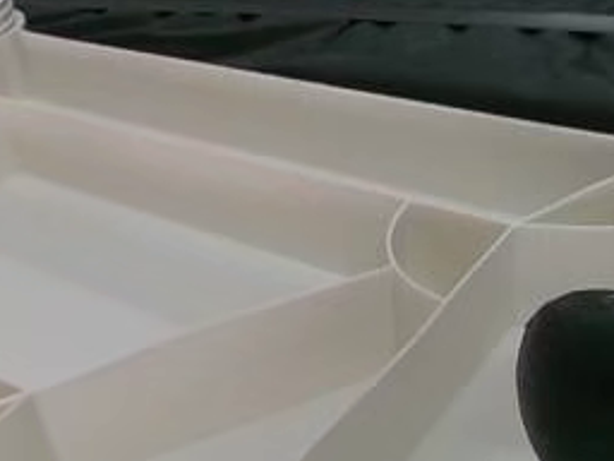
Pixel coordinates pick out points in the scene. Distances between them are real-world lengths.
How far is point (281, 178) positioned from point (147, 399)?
0.10 meters

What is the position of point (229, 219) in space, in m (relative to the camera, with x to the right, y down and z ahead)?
(-0.027, -0.004, 0.334)

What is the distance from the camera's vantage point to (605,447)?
0.311 ft

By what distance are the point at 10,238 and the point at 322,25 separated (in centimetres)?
23.8

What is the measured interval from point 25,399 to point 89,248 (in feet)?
0.40

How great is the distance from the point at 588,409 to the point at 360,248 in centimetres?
20.6

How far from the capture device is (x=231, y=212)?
13.07 inches

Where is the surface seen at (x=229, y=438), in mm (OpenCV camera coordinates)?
(-19, 50, 238)

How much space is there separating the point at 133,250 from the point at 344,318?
0.357 feet

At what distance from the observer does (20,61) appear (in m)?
0.45

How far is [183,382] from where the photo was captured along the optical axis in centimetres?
23.7

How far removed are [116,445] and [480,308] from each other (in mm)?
95

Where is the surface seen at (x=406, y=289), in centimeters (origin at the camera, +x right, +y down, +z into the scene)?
(2.4, 1.5, 25.4)

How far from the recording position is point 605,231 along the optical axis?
0.899 feet

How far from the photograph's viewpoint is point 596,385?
3.79 inches

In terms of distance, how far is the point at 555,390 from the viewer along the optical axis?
4.02 inches

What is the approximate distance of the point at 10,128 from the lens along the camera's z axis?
403 millimetres

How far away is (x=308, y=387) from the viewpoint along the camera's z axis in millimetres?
249
